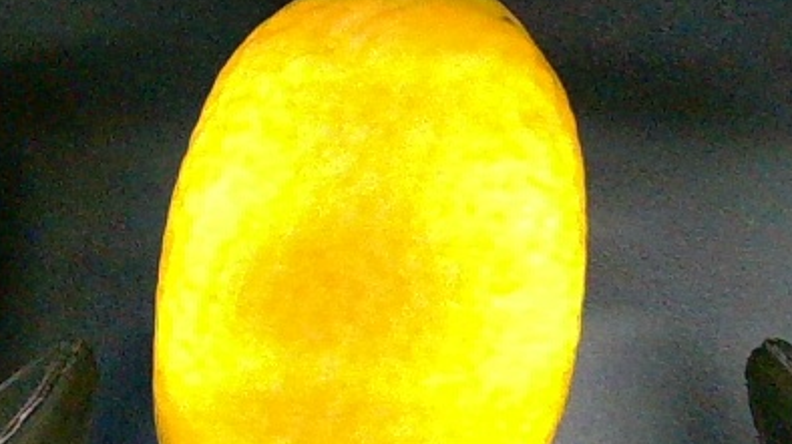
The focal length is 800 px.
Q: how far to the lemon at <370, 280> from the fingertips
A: 0.025 m
